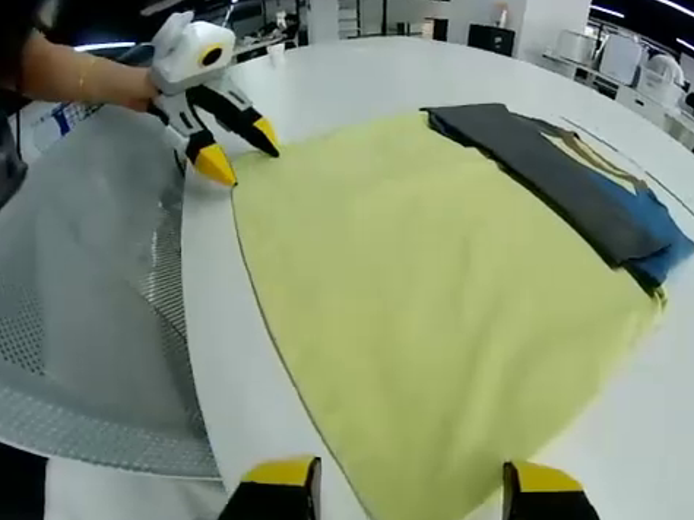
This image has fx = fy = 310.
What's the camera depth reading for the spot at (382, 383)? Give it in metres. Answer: About 0.132 m.
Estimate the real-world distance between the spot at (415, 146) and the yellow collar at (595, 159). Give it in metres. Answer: About 0.231 m.
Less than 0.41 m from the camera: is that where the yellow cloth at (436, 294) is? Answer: Yes.
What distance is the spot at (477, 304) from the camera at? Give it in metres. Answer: About 0.156 m.
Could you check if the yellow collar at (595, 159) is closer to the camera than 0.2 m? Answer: No.
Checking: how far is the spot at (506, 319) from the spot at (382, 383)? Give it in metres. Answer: About 0.075 m.
